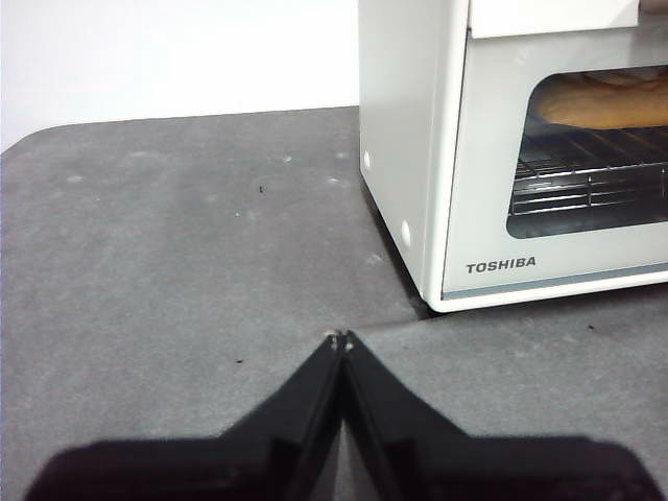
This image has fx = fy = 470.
Which side would I find the shut oven located at (418, 158) on relative to my fingers, left or right? Reply in plain English.

Measured against the claw, the shut oven located at (418, 158) lies right.

What's the image-vertical offset of the shut oven located at (418, 158) from the gripper's line in the wrist camera, in centimeters? Reply in plain English.

Looking through the wrist camera, the vertical separation between the gripper's forward line and the shut oven located at (418, 158) is 2.9 centimetres up.

How much approach distance remains between the fingertips and the shut oven located at (418, 158), in centimeters? Reply in plain English.

The approach depth from the fingertips to the shut oven located at (418, 158) is about 14.9 centimetres.

